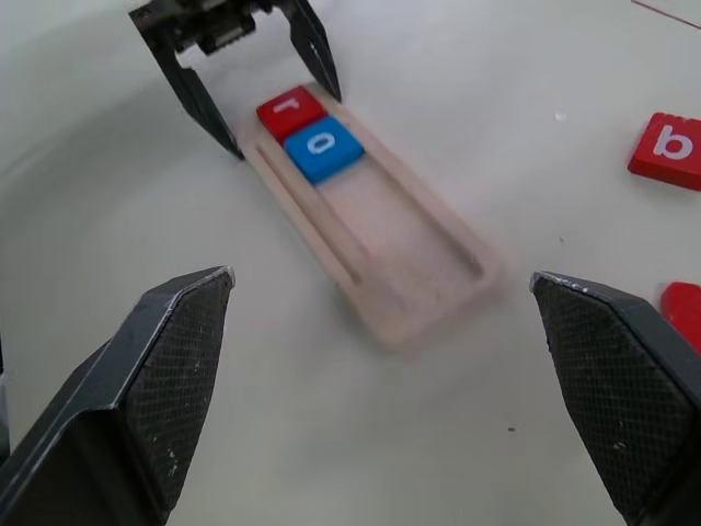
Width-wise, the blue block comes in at 3 centimeters.
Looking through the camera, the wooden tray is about 18 centimeters away.
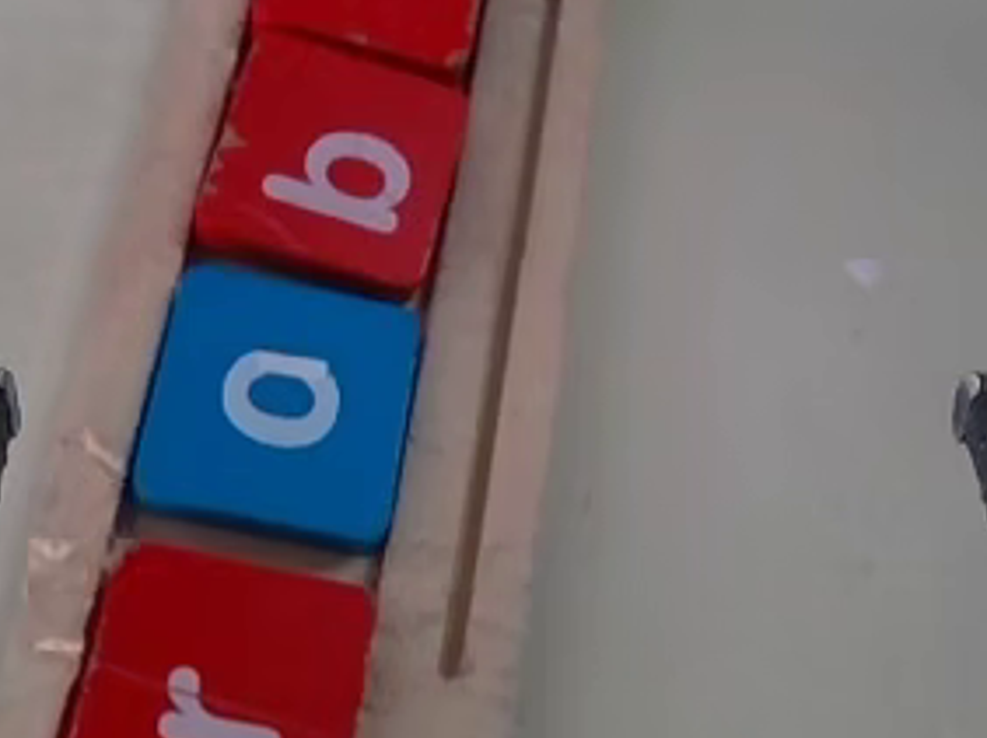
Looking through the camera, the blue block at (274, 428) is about 17 centimeters away.
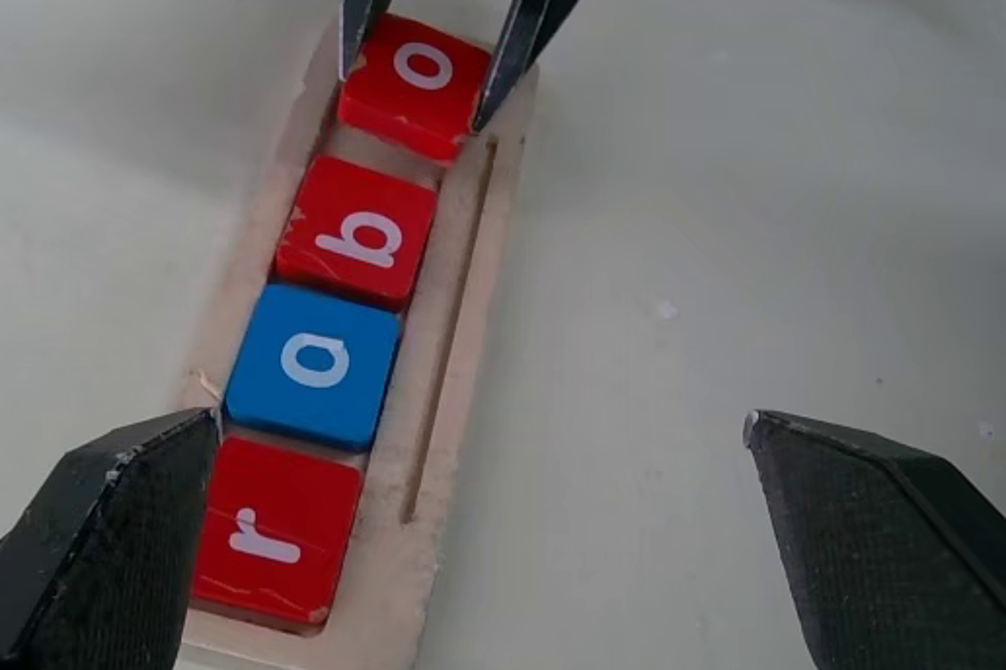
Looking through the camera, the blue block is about 16 centimeters away.
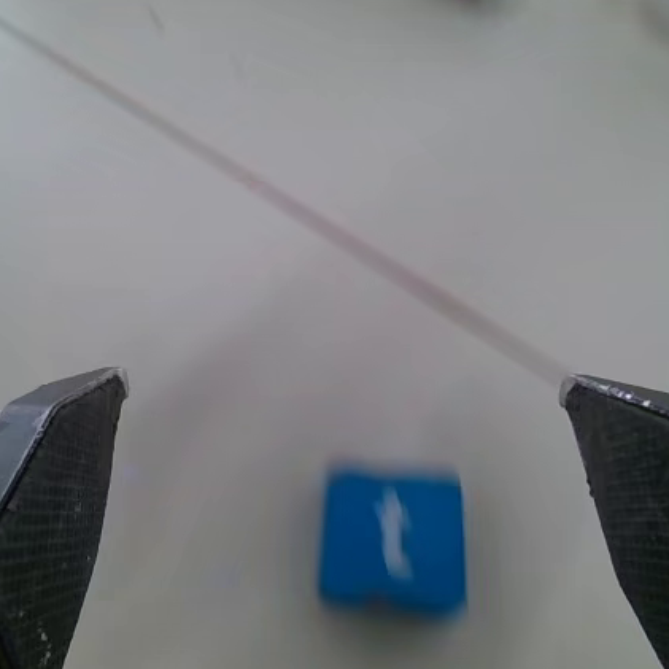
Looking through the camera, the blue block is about 12 centimeters away.
